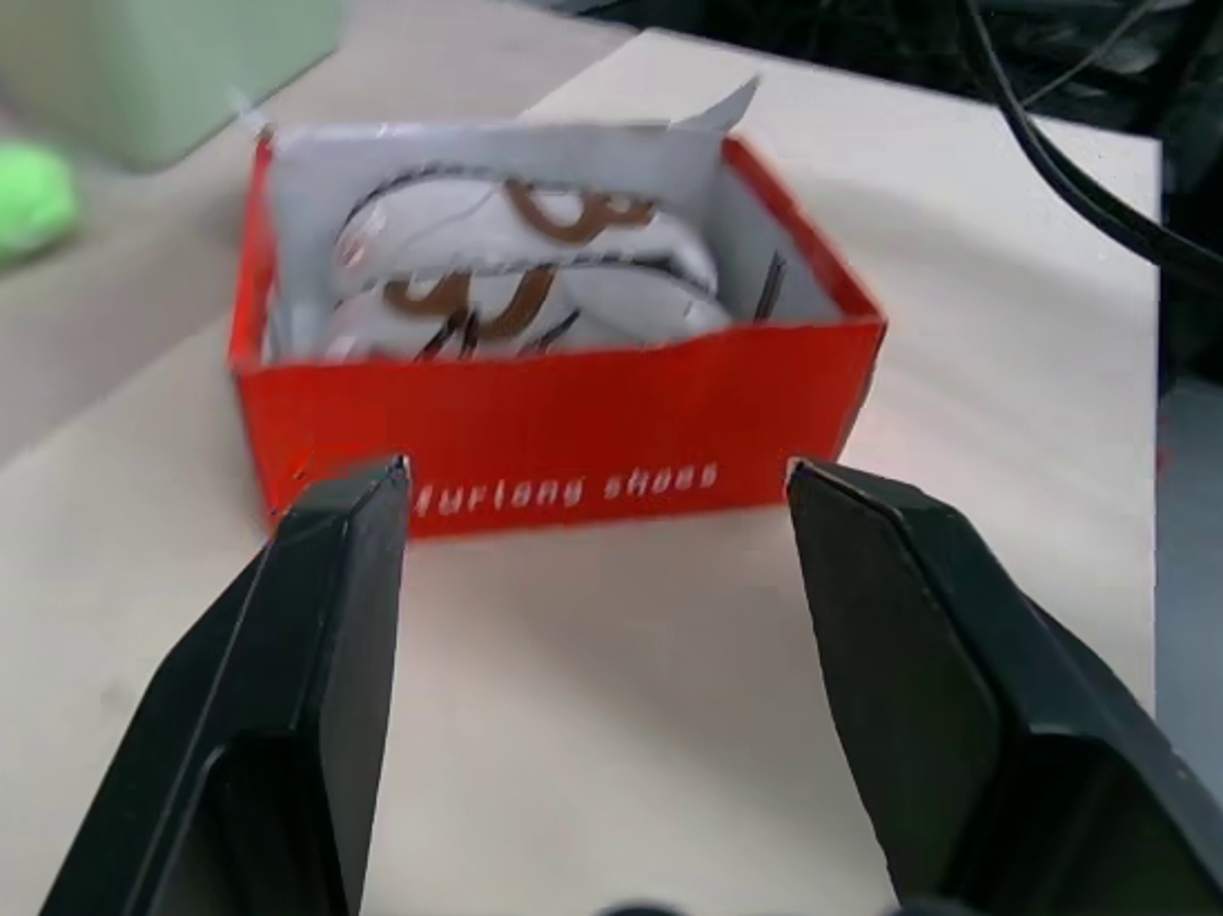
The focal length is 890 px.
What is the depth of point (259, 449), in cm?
25.5
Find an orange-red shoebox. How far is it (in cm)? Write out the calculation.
Pixel: (689, 426)
Edges: (231, 345), (865, 290)
Apparent size = sqrt((865 - 231)^2 + (345 - 290)^2) = 636 px
Real size: about 19.4 cm
Depth = focal length * real size / apparent size = 890 * 19.4 / 636 = 27.1 cm
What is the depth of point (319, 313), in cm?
36.1
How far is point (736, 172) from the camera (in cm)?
36.7
